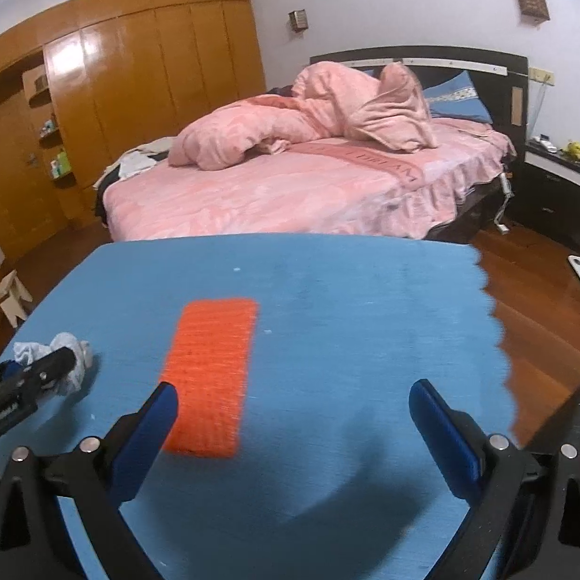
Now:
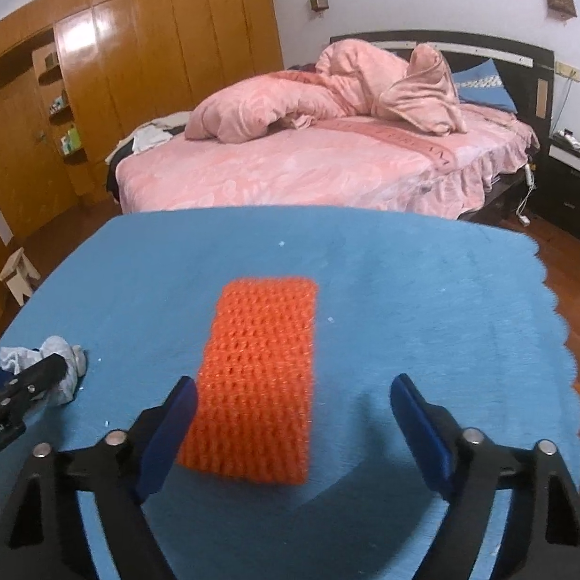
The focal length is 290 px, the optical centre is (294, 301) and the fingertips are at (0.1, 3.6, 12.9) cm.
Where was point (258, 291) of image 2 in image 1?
[209, 310]
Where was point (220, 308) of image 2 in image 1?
[180, 324]
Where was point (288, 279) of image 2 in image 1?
[233, 299]
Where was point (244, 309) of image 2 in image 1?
[197, 325]
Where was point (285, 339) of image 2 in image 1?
[226, 347]
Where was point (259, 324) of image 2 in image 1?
[207, 336]
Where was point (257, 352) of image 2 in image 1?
[204, 358]
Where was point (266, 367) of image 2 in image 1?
[210, 368]
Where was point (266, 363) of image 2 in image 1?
[210, 365]
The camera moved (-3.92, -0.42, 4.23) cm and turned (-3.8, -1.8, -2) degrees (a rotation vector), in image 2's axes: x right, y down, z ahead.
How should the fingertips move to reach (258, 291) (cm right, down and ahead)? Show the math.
Same point in image 1: (209, 310)
Lens distortion: too large to triangulate
Estimated depth: about 19.9 cm
Right of the camera = (x - centre x) * depth / focal length = (258 - 294) * 19.9 / 290 = -2.5 cm
Down from the camera = (y - centre y) * depth / focal length = (291 - 301) * 19.9 / 290 = -0.7 cm
Offset = (right, down, depth) - fingertips = (-2.5, -0.7, 19.9) - (0.1, 3.6, 12.9) = (-2.6, -4.3, 7.0) cm
Between the fingers? no
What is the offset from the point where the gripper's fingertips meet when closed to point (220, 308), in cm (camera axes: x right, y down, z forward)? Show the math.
Same point in image 1: (180, 324)
Lens distortion: too large to triangulate
Estimated depth: about 19.6 cm
Right of the camera = (x - centre x) * depth / focal length = (220 - 294) * 19.6 / 290 = -5.0 cm
Down from the camera = (y - centre y) * depth / focal length = (308 - 301) * 19.6 / 290 = 0.5 cm
Offset = (right, down, depth) - fingertips = (-5.0, 0.5, 19.6) - (0.1, 3.6, 12.9) = (-5.1, -3.1, 6.7) cm
Between the fingers? no
